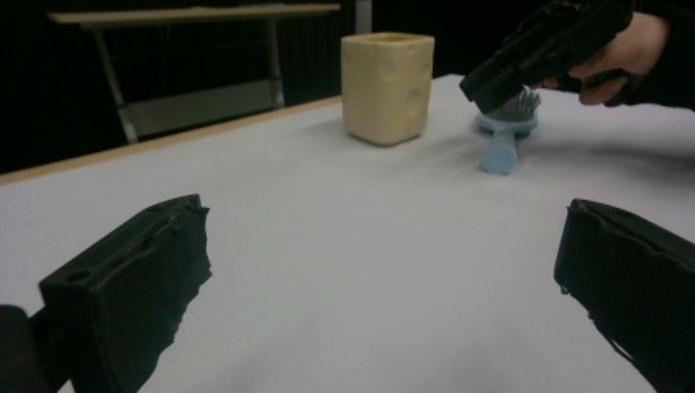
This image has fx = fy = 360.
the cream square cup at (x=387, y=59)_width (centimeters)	10.1
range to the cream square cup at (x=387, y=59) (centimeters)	35.8
